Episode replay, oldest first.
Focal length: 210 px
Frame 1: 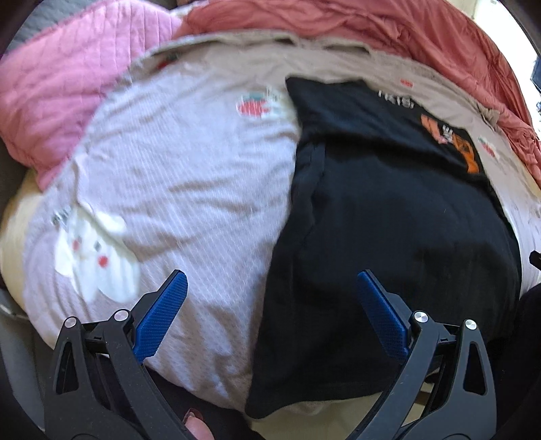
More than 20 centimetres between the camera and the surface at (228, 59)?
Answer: yes
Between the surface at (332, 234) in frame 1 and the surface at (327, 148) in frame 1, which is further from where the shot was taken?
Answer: the surface at (327, 148) in frame 1
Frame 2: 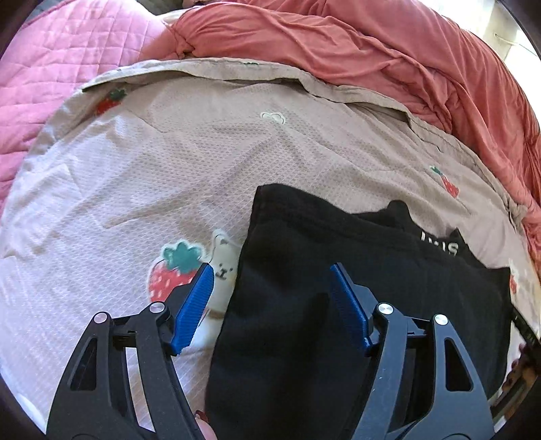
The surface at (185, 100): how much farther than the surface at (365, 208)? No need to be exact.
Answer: about 4 centimetres
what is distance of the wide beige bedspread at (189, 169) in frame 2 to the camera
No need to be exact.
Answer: about 18 centimetres
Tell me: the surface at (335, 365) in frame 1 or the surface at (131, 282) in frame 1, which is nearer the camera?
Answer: the surface at (335, 365) in frame 1
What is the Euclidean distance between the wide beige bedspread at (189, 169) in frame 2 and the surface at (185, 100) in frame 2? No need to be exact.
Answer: about 13 centimetres
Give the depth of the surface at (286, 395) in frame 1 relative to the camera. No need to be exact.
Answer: about 10 centimetres
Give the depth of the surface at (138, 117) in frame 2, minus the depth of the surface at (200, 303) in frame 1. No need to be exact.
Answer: 7 centimetres
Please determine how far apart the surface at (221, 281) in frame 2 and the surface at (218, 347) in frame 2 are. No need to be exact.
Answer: about 5 centimetres
